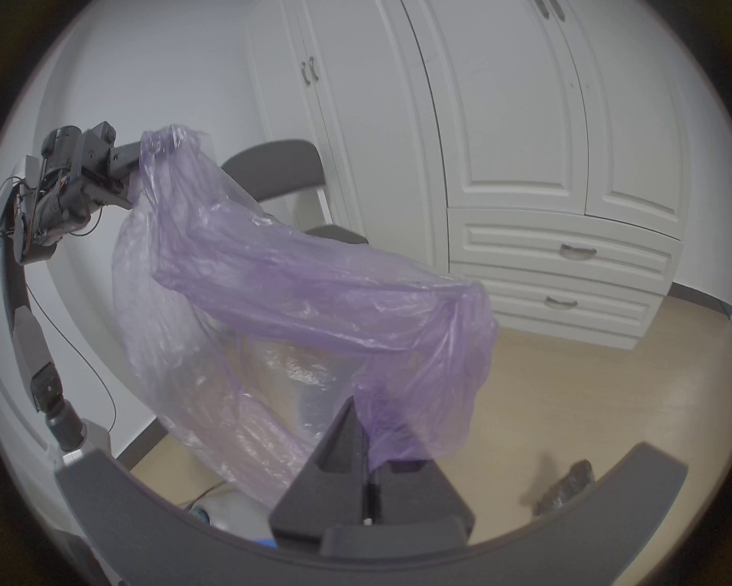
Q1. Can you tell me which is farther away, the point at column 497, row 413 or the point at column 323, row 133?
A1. The point at column 323, row 133.

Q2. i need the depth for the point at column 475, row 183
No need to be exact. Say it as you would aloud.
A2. Forty-seven centimetres.

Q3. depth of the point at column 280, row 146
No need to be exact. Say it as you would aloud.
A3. Fifty-eight centimetres.

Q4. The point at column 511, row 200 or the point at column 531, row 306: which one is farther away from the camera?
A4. The point at column 531, row 306.

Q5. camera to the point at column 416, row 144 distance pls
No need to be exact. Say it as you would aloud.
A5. Forty-nine centimetres.

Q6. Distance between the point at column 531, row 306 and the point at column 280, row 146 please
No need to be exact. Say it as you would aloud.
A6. One hundred four centimetres.

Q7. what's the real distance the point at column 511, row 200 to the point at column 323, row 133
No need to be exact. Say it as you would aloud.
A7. Sixty-eight centimetres.

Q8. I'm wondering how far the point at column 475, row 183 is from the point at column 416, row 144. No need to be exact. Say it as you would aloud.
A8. Twenty-one centimetres.

